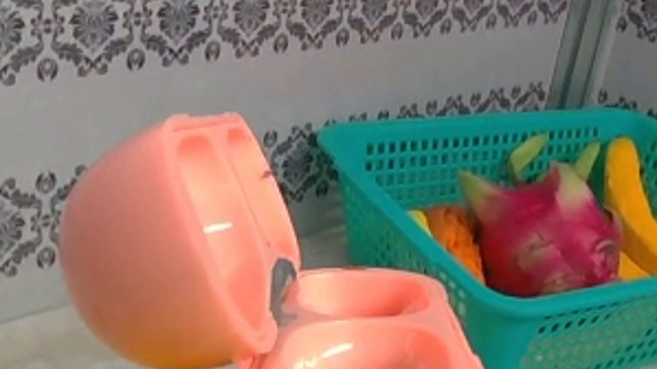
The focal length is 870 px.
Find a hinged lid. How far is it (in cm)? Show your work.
Pixel: (179, 244)
Edges: (141, 132), (214, 365)
Size in the image = sqrt((214 - 141)^2 + (365 - 132)^2) = 244 px
True size ≈ 2.2 cm
Distance from the camera = focal length * true size / size in the image = 870 * 2.2 / 244 = 7.8 cm
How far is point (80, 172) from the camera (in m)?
0.570
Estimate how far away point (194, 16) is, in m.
0.585
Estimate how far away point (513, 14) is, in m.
0.812
